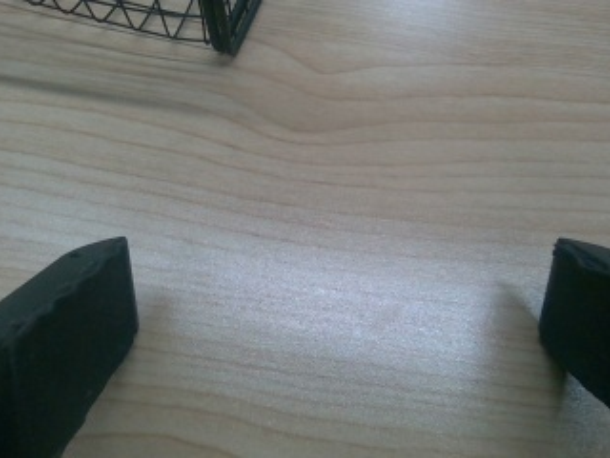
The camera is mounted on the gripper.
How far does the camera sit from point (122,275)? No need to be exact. ~0.08 m
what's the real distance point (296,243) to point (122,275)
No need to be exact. ~0.04 m
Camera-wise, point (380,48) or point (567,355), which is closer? point (567,355)
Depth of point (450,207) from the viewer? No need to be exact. ~0.11 m
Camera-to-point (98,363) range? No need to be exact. ~0.07 m
